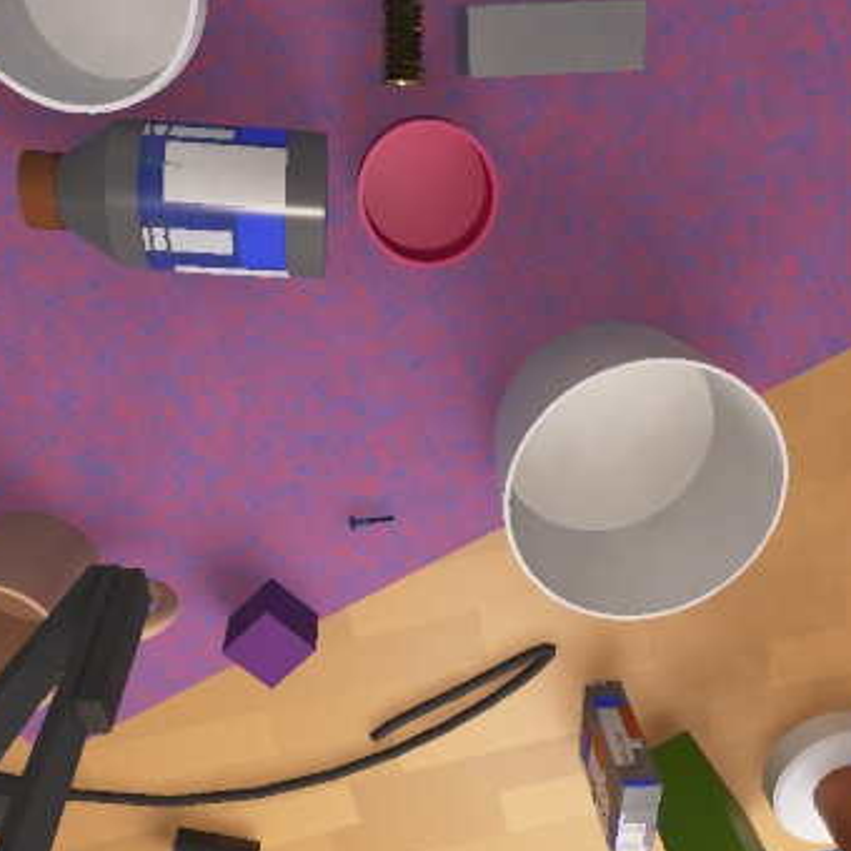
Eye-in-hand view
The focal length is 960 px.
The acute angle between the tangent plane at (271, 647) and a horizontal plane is 0 deg.
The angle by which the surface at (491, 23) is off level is 0 deg.
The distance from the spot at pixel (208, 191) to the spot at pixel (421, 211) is 10.2 cm.
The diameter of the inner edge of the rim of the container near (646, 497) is 12.1 cm.
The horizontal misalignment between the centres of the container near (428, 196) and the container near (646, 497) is 15.0 cm.
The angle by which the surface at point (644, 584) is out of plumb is 4 deg.
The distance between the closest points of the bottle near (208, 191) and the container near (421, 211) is 1.3 cm.
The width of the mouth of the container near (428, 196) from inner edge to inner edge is 5.4 cm.
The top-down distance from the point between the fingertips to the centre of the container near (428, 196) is 1.4 cm.
